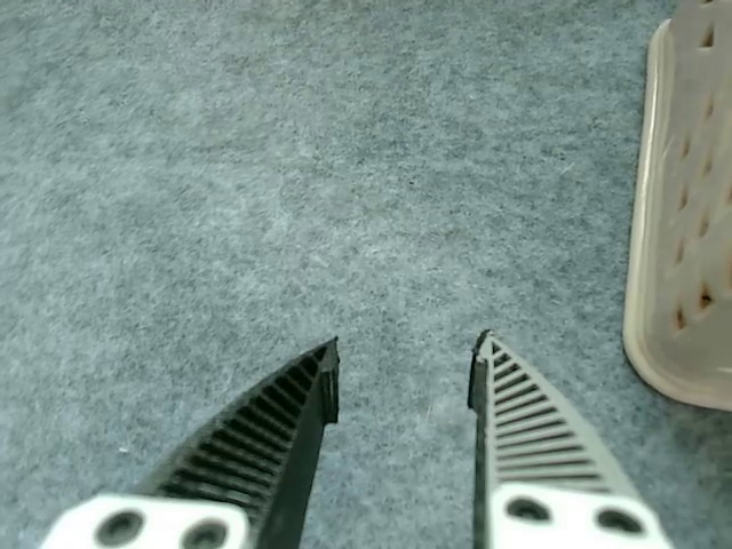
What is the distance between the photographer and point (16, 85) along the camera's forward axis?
0.25 meters

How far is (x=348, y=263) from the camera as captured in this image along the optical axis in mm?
181

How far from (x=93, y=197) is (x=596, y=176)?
0.640ft

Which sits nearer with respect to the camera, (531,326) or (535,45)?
(531,326)

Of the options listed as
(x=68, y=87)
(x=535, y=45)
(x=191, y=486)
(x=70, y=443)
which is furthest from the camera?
(x=68, y=87)

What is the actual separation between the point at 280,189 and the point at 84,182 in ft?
0.29

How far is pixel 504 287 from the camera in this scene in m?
0.17

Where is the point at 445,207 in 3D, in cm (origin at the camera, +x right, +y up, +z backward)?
(2.8, 2.3, -18.1)

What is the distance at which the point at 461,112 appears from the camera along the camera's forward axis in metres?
0.20

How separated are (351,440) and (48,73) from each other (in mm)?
232

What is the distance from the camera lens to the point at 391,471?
151mm

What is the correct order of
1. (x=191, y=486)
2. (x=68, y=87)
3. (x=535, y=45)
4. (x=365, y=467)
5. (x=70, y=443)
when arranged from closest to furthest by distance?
(x=191, y=486) → (x=365, y=467) → (x=70, y=443) → (x=535, y=45) → (x=68, y=87)

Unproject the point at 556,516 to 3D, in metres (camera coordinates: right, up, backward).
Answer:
(0.027, -0.034, -0.073)

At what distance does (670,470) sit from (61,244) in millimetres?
226

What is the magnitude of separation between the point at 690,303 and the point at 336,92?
0.15 metres

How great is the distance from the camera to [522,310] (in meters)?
0.16

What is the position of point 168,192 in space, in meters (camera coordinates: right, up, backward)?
(-0.079, 0.033, -0.209)

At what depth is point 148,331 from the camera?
18.6 centimetres

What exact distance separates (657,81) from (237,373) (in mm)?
174

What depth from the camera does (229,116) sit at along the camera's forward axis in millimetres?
218

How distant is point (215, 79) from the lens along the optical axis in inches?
8.95

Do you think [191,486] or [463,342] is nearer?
[191,486]

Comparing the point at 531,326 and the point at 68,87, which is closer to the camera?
the point at 531,326
